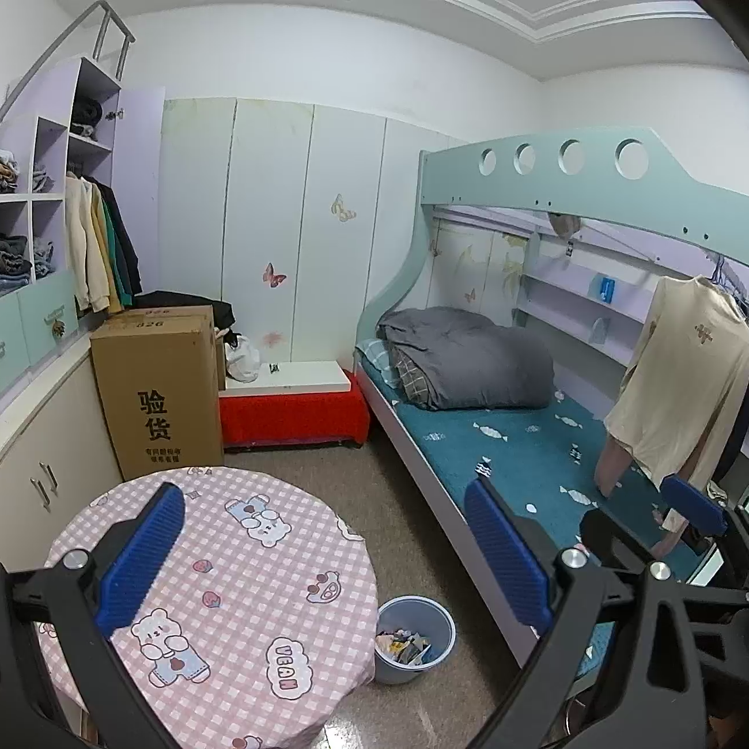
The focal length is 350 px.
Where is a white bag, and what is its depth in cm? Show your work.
Position in the image: (244, 357)
Endpoints: (241, 335), (244, 382)
Apparent span = √((244 - 241)² + (382 - 335)²) = 47 px
Physical span ≈ 24.3 cm
Depth = focal length × physical span / apparent span = 350 × 24.3 / 47 = 181.0 cm
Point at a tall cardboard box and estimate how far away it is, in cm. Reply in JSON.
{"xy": [154, 365], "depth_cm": 114.3}
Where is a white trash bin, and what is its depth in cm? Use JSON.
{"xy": [420, 615], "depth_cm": 88.5}
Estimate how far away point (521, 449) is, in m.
1.301
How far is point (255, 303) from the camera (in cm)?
184.3
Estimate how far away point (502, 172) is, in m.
1.040
